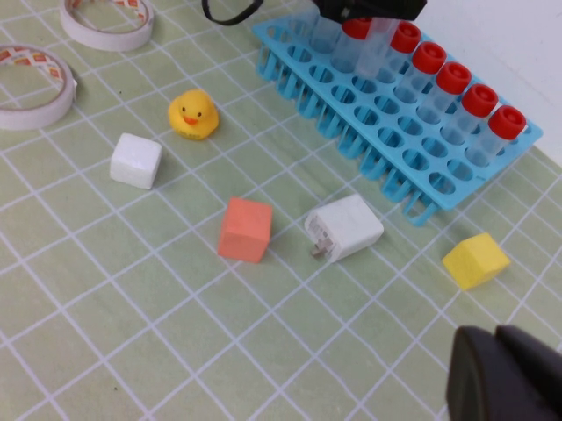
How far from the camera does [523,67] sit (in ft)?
2.163

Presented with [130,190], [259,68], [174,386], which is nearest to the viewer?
[174,386]

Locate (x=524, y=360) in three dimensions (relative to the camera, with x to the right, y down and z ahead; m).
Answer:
(0.045, 0.026, 0.096)

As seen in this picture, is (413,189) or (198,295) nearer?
(198,295)

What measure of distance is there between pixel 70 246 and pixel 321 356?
217mm

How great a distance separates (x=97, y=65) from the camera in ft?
1.777

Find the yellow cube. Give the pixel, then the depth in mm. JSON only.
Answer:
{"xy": [474, 260], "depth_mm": 490}

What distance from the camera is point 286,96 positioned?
1.956ft

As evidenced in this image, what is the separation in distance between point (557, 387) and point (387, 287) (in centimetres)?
40.5

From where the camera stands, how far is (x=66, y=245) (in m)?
0.420

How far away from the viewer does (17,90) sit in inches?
19.44

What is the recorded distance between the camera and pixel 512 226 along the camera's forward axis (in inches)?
23.25

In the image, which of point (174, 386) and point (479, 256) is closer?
point (174, 386)

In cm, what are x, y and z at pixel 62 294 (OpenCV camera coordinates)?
(-15.7, 5.7, 39.7)

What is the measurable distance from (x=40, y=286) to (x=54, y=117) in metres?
0.166

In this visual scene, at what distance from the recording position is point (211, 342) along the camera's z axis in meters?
0.408

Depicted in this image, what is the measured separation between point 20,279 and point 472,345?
0.369 metres

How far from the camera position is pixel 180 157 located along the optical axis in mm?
504
